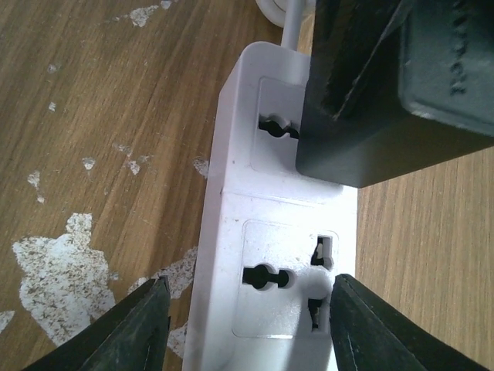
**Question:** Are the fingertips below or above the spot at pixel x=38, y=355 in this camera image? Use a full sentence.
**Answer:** The fingertips appear above the spot at pixel x=38, y=355 in the camera image.

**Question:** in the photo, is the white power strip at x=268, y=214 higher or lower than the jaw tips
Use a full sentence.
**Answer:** In the photo, the white power strip at x=268, y=214 appears higher than the jaw tips.

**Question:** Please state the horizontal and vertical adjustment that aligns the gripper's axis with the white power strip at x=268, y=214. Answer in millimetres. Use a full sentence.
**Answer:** The sideways and vertical offset from the gripper's axis to the white power strip at x=268, y=214 is 6 millimetres right and 24 millimetres up.

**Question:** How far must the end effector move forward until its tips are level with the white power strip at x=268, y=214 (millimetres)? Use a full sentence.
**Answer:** Measured along the approach axis, the fingertips are short of the white power strip at x=268, y=214 by 10 millimetres.

